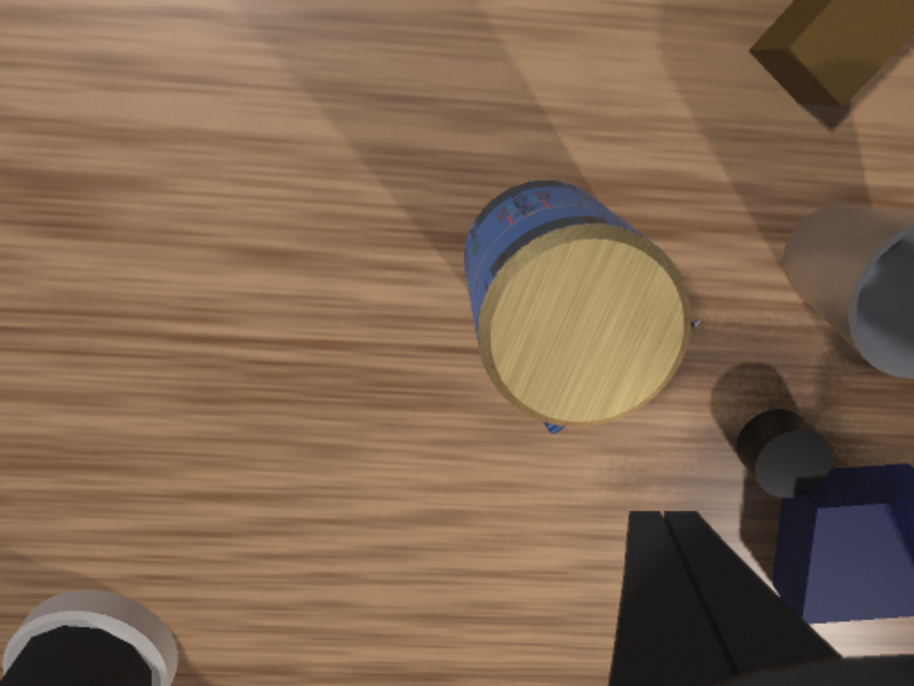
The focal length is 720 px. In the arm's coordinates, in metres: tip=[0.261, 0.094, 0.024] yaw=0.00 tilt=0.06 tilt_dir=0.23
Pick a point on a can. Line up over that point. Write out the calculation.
Can: at (572, 306)
Where the gripper would land: (559, 328)
Gap right in the picture ~ 0.004 m
Gap up in the picture ~ 0.008 m
Picture right, in the arm's axes = (cos(yaw), sin(yaw)) = (cos(0.00), sin(0.00)) = (1.000, 0.000)
Picture up, in the arm's axes = (-sin(yaw), cos(yaw)) = (0.000, 1.000)
Move = gap right * picture right + gap up * picture up = 0.004 * (1.000, 0.000) + 0.008 * (0.000, 1.000) = (0.004, 0.008) m
Target = tip + move = (0.261, 0.094) + (0.004, 0.008) = (0.265, 0.102) m
Distance to move = sqrt(0.004**2 + 0.008**2) = 0.009 m
Lined up already (within 0.02 m)? 0.009 < 0.02, so yes
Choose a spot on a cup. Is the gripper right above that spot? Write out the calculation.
Cup: at (839, 270)
Where the gripper would land: (559, 328)
Gap right in the picture ~ 0.122 m
Gap up in the picture ~ 0.006 m
Picture right, in the arm's axes = (cos(yaw), sin(yaw)) = (cos(0.00), sin(0.00)) = (1.000, 0.000)
Picture up, in the arm's axes = (-sin(yaw), cos(yaw)) = (0.000, 1.000)
Move = gap right * picture right + gap up * picture up = 0.122 * (1.000, 0.000) + 0.006 * (0.000, 1.000) = (0.122, 0.006) m
Target = tip + move = (0.261, 0.094) + (0.122, 0.006) = (0.383, 0.100) m
Distance to move = sqrt(0.122**2 + 0.006**2) = 0.122 m
Lined up (within 0.02 m)? 0.122 >= 0.02, so no
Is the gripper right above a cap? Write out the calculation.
Cap: at (784, 452)
Where the gripper would land: (559, 328)
Gap right in the picture ~ 0.133 m
Gap up in the picture ~ -0.099 m
Picture right, in the arm's axes = (cos(yaw), sin(yaw)) = (cos(0.00), sin(0.00)) = (1.000, 0.000)
Picture up, in the arm's axes = (-sin(yaw), cos(yaw)) = (0.000, 1.000)
Move = gap right * picture right + gap up * picture up = 0.133 * (1.000, 0.000) + (-0.099) * (0.000, 1.000) = (0.133, -0.099) m
Target = tip + move = (0.261, 0.094) + (0.133, -0.099) = (0.394, -0.005) m
Distance to move = sqrt(0.133**2 + (-0.099)**2) = 0.166 m
Lined up (within 0.02 m)? 0.166 >= 0.02, so no
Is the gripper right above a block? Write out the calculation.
Block: at (832, 45)
Where the gripper would land: (559, 328)
Gap right in the picture ~ 0.116 m
Gap up in the picture ~ 0.090 m
Picture right, in the arm's axes = (cos(yaw), sin(yaw)) = (cos(0.00), sin(0.00)) = (1.000, 0.000)
Picture up, in the arm's axes = (-sin(yaw), cos(yaw)) = (0.000, 1.000)
Move = gap right * picture right + gap up * picture up = 0.116 * (1.000, 0.000) + 0.090 * (0.000, 1.000) = (0.116, 0.090) m
Target = tip + move = (0.261, 0.094) + (0.116, 0.090) = (0.377, 0.184) m
Distance to move = sqrt(0.116**2 + 0.090**2) = 0.147 m
Lined up (within 0.02 m)? 0.147 >= 0.02, so no
